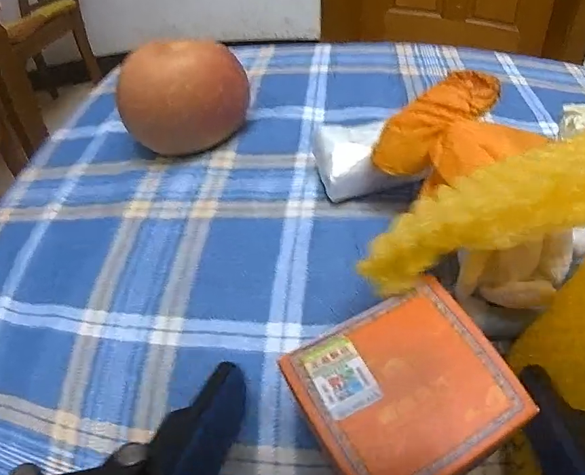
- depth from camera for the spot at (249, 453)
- 0.12 metres
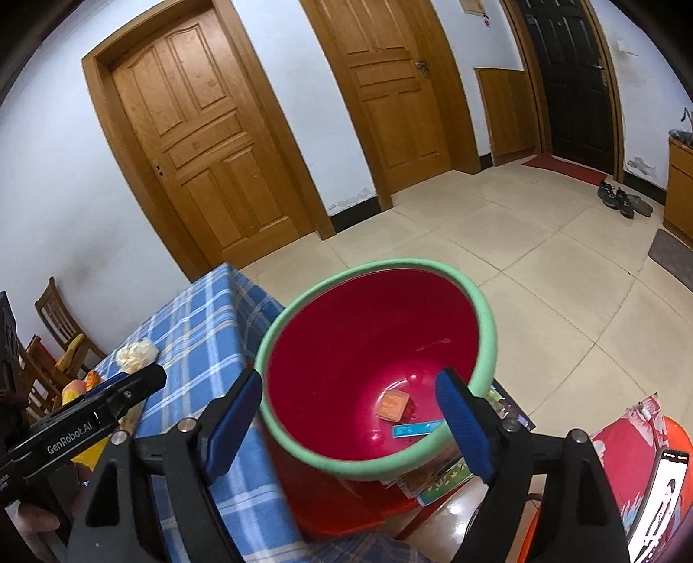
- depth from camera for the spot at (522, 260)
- 0.97 metres
